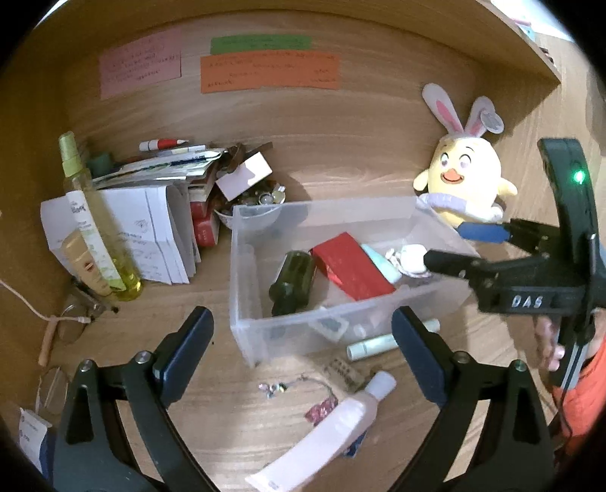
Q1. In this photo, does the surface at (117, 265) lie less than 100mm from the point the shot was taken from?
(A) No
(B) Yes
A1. A

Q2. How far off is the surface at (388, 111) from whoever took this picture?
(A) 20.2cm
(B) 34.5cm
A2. B

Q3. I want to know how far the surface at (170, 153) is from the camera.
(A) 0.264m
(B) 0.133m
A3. A

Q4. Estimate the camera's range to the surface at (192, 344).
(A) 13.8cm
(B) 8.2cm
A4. B

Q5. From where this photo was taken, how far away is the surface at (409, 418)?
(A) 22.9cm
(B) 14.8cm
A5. B

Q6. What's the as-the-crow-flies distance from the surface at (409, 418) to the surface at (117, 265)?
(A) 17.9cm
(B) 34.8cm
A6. B

